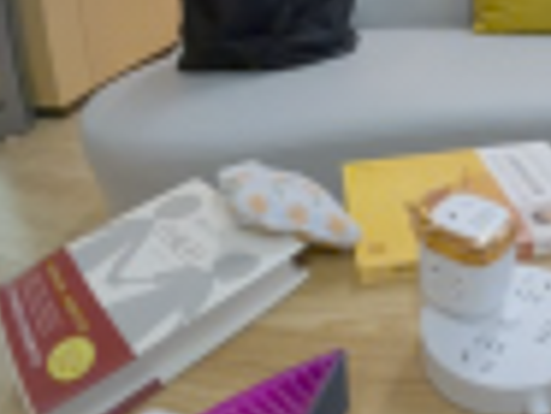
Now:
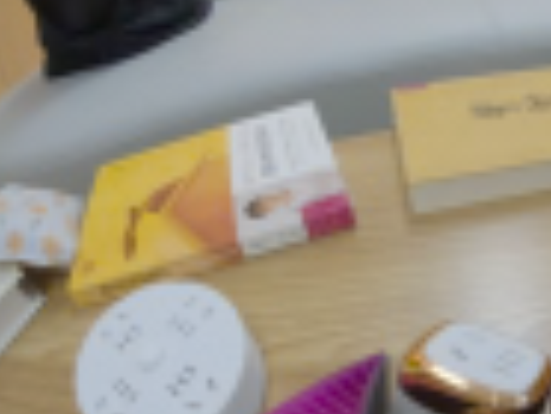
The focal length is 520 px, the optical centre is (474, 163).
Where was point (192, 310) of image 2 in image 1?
[532, 285]
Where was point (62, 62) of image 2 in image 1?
[201, 58]
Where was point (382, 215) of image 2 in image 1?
out of view
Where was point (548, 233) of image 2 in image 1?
out of view
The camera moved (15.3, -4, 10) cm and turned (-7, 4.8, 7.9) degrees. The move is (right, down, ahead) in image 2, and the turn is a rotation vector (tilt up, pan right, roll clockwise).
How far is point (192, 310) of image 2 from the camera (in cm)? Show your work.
In image 1: (532, 285)
Lens distortion: too large to triangulate
Depth ≈ 21.6 cm
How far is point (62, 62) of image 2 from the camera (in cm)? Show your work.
In image 1: (201, 58)
Lens distortion: too large to triangulate
Depth ≈ 71.9 cm
